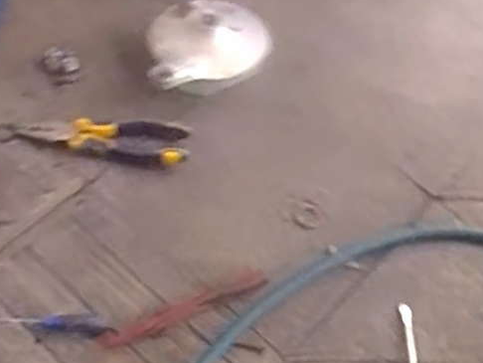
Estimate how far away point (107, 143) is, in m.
0.85
